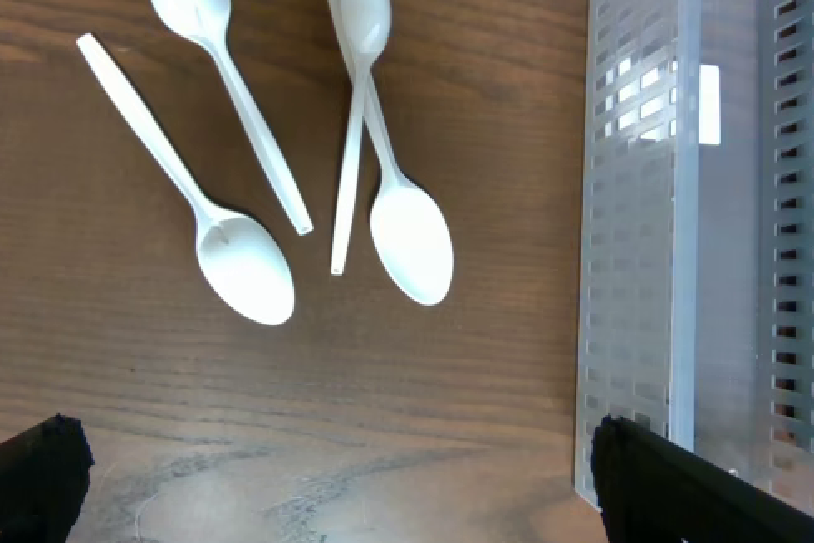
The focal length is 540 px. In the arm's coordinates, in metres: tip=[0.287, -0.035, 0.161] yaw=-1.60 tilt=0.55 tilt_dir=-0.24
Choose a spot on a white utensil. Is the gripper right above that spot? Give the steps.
White utensil: at (240, 256)
Where the gripper would land: (286, 354)
Error right in the picture ≈ -0.023 m
Error up in the picture ≈ 0.047 m
Picture right, in the arm's axes = (cos(yaw), sin(yaw)) = (cos(-1.60), sin(-1.60)) = (-0.029, -1.000)
Picture up, in the arm's axes = (-sin(yaw), cos(yaw)) = (1.000, -0.029)
Move = error right · picture right + error up · picture up = -0.023 · (-0.029, -1.000) + 0.047 · (1.000, -0.029) = (0.048, 0.022) m
New position = tip + move = (0.287, -0.035) + (0.048, 0.022) = (0.335, -0.013) m
Distance to move = √(0.048² + 0.022²) = 0.053 m
Lined up (within 0.02 m)? 0.053 ≥ 0.02, so no
